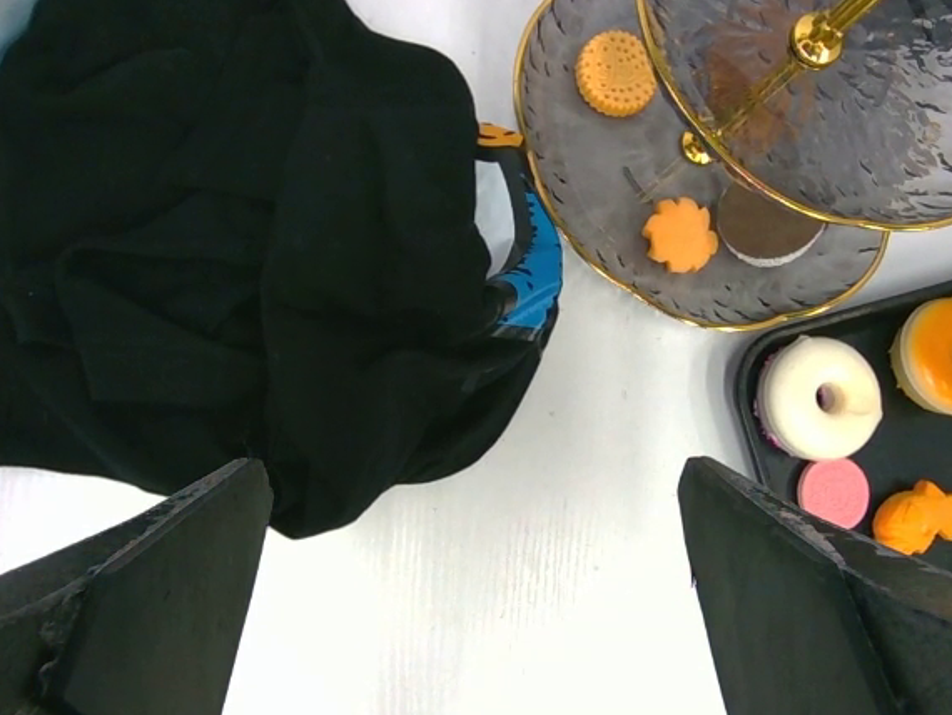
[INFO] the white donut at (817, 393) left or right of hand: right
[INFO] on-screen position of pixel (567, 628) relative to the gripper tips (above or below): below
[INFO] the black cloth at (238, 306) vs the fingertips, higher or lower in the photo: higher
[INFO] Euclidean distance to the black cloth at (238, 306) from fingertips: 8 inches
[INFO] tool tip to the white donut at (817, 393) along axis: 7 inches
